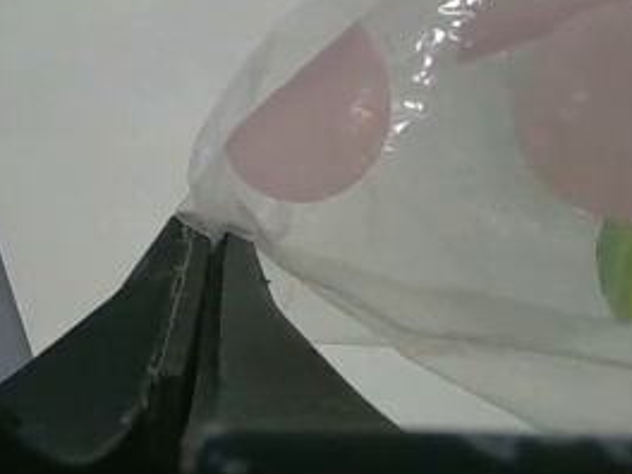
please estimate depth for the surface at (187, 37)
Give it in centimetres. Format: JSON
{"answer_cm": 27.2}

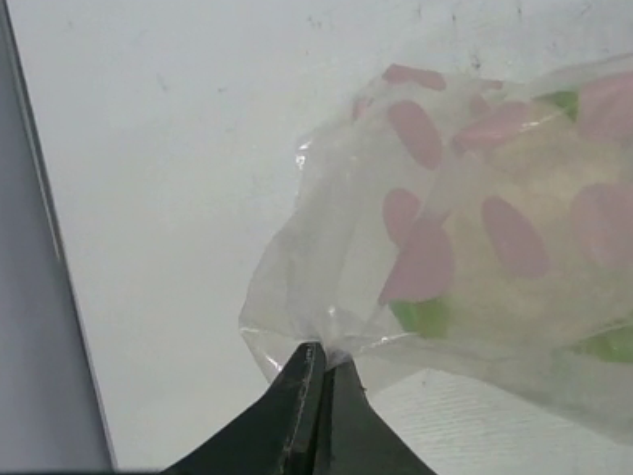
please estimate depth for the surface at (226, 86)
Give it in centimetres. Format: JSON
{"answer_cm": 39.9}

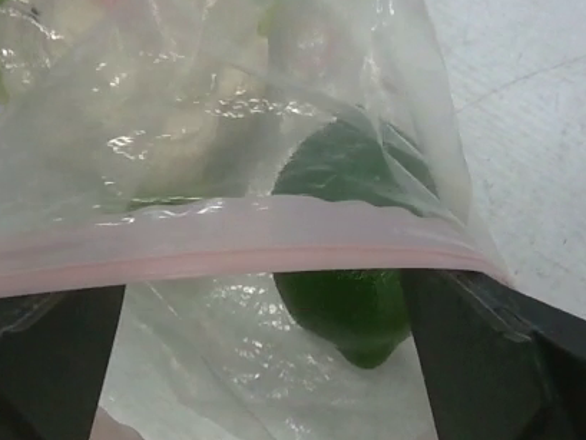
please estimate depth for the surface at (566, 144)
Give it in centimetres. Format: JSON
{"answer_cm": 23.6}

